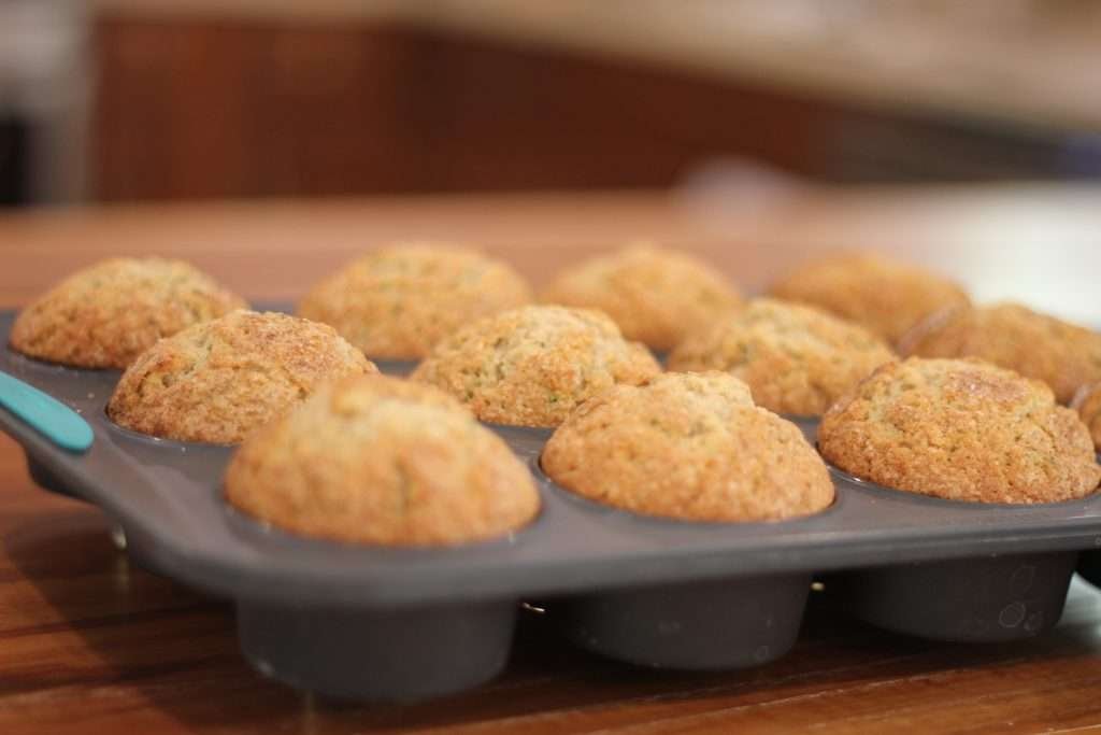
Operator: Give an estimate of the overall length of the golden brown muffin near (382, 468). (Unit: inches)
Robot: 2.7 inches
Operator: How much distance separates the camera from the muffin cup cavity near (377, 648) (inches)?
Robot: 20.4 inches
